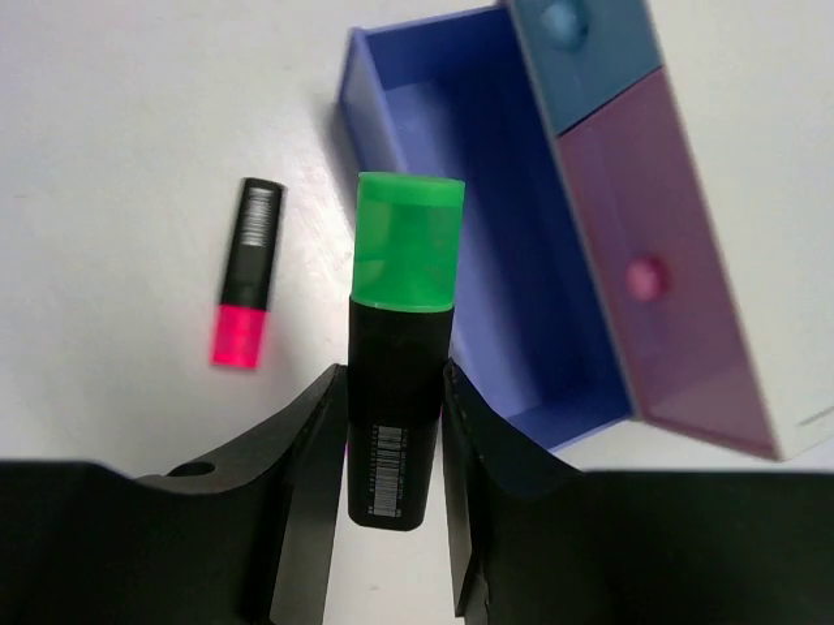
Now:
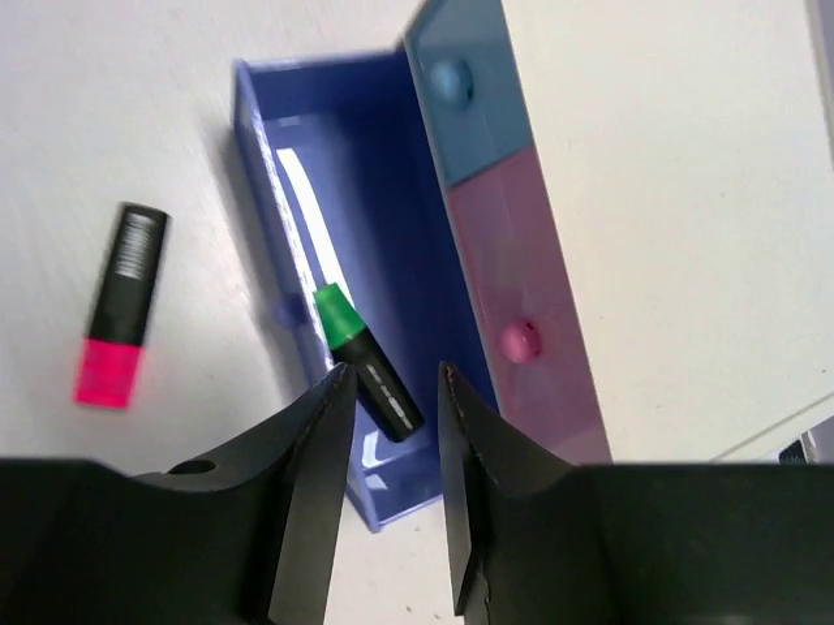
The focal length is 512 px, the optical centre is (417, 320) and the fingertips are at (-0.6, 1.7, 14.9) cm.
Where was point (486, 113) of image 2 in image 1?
[602, 47]
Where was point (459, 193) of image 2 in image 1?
[568, 139]
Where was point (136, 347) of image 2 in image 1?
[261, 312]
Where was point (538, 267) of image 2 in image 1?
[667, 196]
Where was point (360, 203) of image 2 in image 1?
[459, 168]
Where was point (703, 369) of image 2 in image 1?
out of view
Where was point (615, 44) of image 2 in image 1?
out of view
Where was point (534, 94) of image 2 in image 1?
[663, 11]
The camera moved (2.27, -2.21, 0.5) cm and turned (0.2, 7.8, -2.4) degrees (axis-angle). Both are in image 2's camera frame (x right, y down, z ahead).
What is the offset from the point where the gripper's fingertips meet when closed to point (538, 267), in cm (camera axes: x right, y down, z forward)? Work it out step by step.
Same point in image 1: (667, 196)
Lens distortion: small
Corrected for the turn = (667, 196) rotated by (-0.2, -7.8, 2.4) degrees = (590, 213)
Disparity in y = 213 - 267 = -54 px
Pixels from centre = 213 - 320 = -107 px
Depth = (focal length * move down - pixels from centre * move ahead) / disparity = (512 * (-2.21) - (-107) * 0.5) / (-54) = (-1131.52 - (-53.5)) / (-54) = -1078.02 / (-54) = 20.0 cm
Right of the camera = (x - centre x) * depth / focal length = (538 - 417) * 20.0 / 512 = 4.7 cm
Down from the camera = (y - centre y) * depth / focal length = (267 - 320) * 20.0 / 512 = -2.1 cm
Offset = (right, down, depth) - fingertips = (4.7, -2.1, 20.0) - (-0.6, 1.7, 14.9) = (5.3, -3.8, 5.1) cm
If I closed now, would that point be between the fingertips? no
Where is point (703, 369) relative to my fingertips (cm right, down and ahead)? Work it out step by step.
Same point in image 1: out of view, so can't triangulate
Depth by eye ≈ 20.8 cm
Right of the camera = (x - centre x) * depth / focal length = (703 - 417) * 20.8 / 512 = 11.6 cm
Down from the camera = (y - centre y) * depth / focal length = (369 - 320) * 20.8 / 512 = 2.0 cm
Offset = (right, down, depth) - fingertips = (11.6, 2.0, 20.8) - (-0.6, 1.7, 14.9) = (12.2, 0.3, 5.9) cm
If I closed now, would that point be between the fingertips? no
